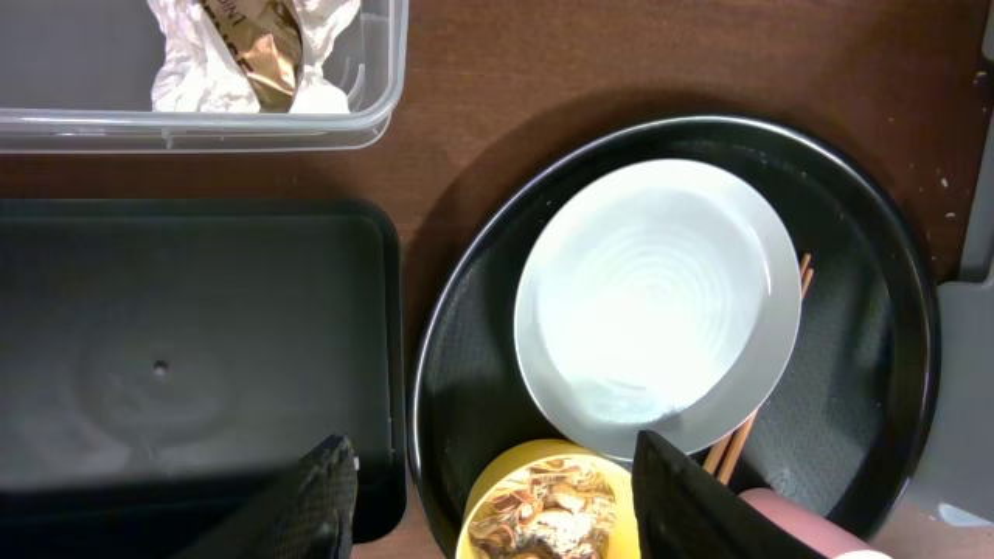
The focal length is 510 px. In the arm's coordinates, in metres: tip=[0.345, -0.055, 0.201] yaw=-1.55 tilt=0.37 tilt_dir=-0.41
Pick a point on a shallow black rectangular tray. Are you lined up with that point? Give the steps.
Shallow black rectangular tray: pixel (202, 312)
Where the gripper would land: (442, 301)
Offset right in the picture ~ -0.129 m
Offset up in the picture ~ -0.006 m
Picture right, in the arm's axes = (cos(yaw), sin(yaw)) = (cos(-1.55), sin(-1.55)) = (0.021, -1.000)
Picture up, in the arm's axes = (-sin(yaw), cos(yaw)) = (1.000, 0.021)
Move = offset right * picture right + offset up * picture up = -0.129 * (0.021, -1.000) + (-0.006) * (1.000, 0.021) = (-0.009, 0.129) m
Goal = tip + move = (0.345, -0.055) + (-0.009, 0.129) = (0.336, 0.074) m
Distance to move = sqrt((-0.009)**2 + 0.129**2) = 0.129 m
Lined up (within 0.02 m)? 0.129 >= 0.02, so no
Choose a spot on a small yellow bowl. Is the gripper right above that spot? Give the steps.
Small yellow bowl: pixel (539, 451)
Where the gripper would land: (442, 301)
Offset right in the picture ~ 0.058 m
Offset up in the picture ~ -0.092 m
Picture right, in the arm's axes = (cos(yaw), sin(yaw)) = (cos(-1.55), sin(-1.55)) = (0.021, -1.000)
Picture up, in the arm's axes = (-sin(yaw), cos(yaw)) = (1.000, 0.021)
Move = offset right * picture right + offset up * picture up = 0.058 * (0.021, -1.000) + (-0.092) * (1.000, 0.021) = (-0.091, -0.060) m
Goal = tip + move = (0.345, -0.055) + (-0.091, -0.060) = (0.254, -0.115) m
Distance to move = sqrt((-0.091)**2 + (-0.060)**2) = 0.109 m
Lined up (within 0.02 m)? 0.109 >= 0.02, so no
